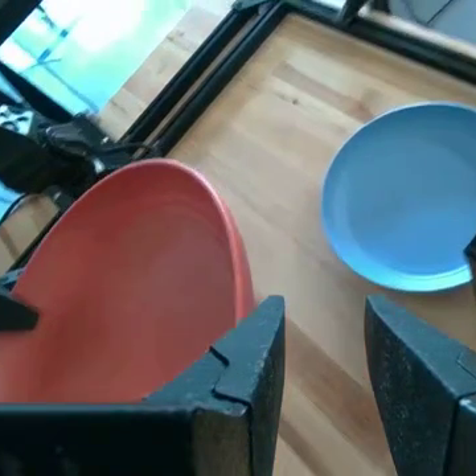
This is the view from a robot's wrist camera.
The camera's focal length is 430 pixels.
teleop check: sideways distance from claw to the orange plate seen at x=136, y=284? left 3.7 inches
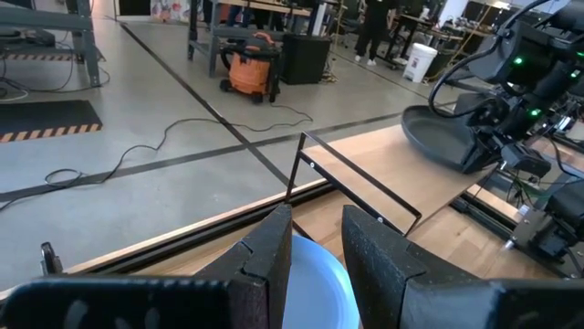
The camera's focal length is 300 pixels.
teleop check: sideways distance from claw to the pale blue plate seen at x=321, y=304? right 1.1 inches
